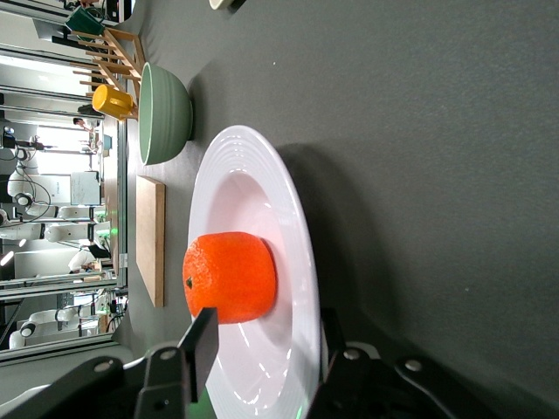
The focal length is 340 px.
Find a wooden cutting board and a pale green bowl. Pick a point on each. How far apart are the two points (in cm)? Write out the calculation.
Wooden cutting board: at (150, 191), depth ≈ 67.8 cm
Pale green bowl: at (166, 105), depth ≈ 40.7 cm
Difference in the image plane ≈ 15.3 cm
Depth difference = 67.8 - 40.7 = 27.1 cm
Total distance = √(difference in the image plane² + depth difference²) = √(15.3² + 27.1²) = 31.1 cm
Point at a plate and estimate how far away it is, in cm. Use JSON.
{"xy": [265, 371], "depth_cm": 22.7}
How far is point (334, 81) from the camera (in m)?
0.188
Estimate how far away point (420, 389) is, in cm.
9.6
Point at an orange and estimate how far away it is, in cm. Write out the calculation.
Pixel: (228, 266)
Edges: (184, 281), (275, 274)
Apparent size = √((275 - 184)² + (281 - 274)²) = 91 px
Actual size ≈ 6.1 cm
Depth = focal length · actual size / apparent size = 340 · 6.1 / 91 = 22.8 cm
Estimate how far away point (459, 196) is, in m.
0.125
